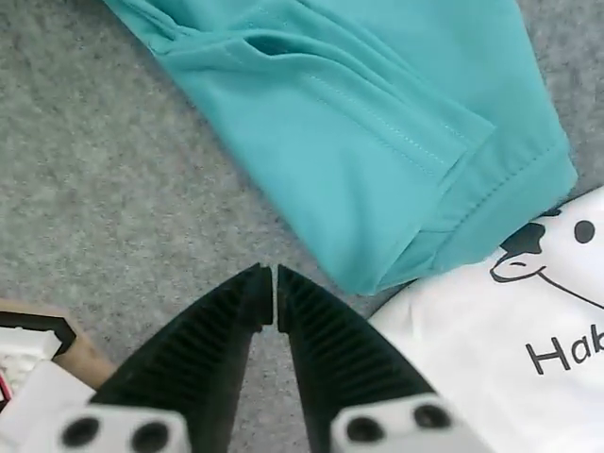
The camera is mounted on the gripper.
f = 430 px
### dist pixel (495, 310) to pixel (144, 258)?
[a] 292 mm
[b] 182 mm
[b] 182 mm

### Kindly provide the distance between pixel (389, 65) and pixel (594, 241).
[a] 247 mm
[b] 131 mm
[b] 131 mm

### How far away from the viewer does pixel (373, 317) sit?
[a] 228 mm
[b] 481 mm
[a] 228 mm

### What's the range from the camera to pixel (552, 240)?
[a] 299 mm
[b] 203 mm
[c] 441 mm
[b] 203 mm

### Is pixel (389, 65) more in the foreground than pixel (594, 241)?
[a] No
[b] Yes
[b] Yes

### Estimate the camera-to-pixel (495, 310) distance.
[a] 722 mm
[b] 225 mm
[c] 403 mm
[b] 225 mm

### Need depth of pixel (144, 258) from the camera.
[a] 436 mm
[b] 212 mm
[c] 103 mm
[b] 212 mm

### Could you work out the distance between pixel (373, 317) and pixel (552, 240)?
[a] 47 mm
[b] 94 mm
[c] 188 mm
[b] 94 mm

